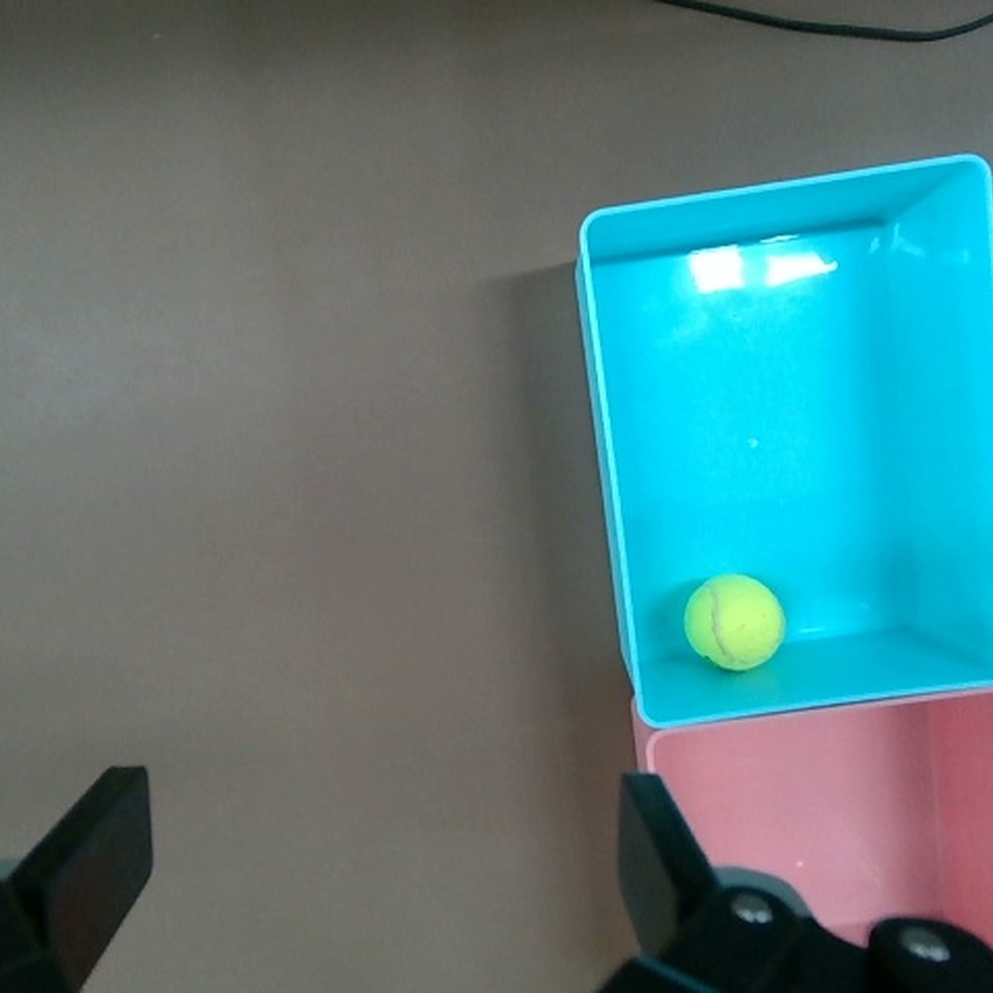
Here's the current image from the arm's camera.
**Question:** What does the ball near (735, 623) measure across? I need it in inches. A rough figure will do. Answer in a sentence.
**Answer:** The ball near (735, 623) is approximately 3 inches in width.

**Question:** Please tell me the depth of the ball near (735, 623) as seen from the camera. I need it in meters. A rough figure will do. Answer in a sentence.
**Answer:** The range from the camera to the ball near (735, 623) is 0.54 meters.

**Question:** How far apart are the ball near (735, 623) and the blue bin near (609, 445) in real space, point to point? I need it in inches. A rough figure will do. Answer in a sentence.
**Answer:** From the ball near (735, 623) to the blue bin near (609, 445) it is 6 inches.

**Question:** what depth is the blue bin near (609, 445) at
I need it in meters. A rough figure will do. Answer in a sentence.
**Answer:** The blue bin near (609, 445) appears at a camera distance of 0.48 meters.

